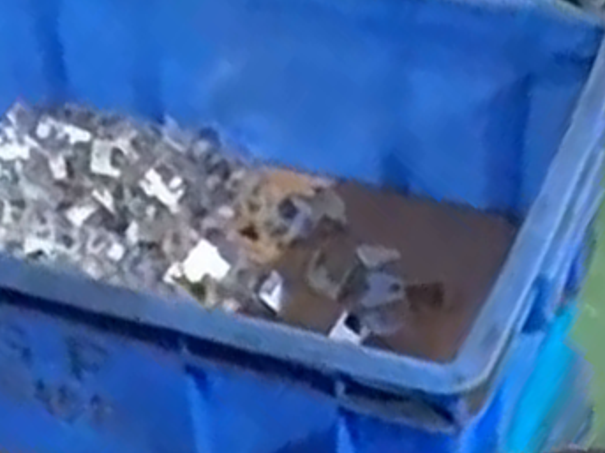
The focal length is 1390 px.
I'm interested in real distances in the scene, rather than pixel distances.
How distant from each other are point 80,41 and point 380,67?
0.205m

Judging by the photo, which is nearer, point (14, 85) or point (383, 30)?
point (383, 30)

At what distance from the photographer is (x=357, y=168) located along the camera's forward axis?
0.877m

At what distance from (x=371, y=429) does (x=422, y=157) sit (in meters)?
0.298

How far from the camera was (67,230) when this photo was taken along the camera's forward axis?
0.800m

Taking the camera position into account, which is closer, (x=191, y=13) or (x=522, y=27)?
(x=522, y=27)

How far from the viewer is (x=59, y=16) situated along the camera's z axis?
0.874 m

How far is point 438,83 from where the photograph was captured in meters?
0.762

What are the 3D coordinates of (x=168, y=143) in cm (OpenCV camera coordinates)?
(-8.2, -5.1, 85.2)

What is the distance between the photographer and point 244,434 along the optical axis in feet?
1.926

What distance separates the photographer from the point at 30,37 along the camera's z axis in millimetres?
887

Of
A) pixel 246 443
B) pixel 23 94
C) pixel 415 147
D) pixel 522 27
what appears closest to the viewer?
pixel 246 443

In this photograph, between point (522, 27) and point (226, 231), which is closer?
point (522, 27)

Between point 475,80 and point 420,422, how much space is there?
26.9 cm

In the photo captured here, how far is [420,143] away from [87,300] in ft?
0.980

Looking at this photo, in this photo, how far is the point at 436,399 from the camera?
52.6 centimetres

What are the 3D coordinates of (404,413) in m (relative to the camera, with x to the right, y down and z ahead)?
(0.040, 0.073, 0.539)

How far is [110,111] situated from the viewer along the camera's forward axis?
0.866 meters

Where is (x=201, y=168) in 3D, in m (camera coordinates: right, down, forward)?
(-0.062, -0.036, 0.857)

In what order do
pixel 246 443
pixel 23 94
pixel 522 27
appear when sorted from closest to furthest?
pixel 246 443 < pixel 522 27 < pixel 23 94

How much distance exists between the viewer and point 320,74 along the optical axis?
33.33 inches

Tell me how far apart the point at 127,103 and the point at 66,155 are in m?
0.078
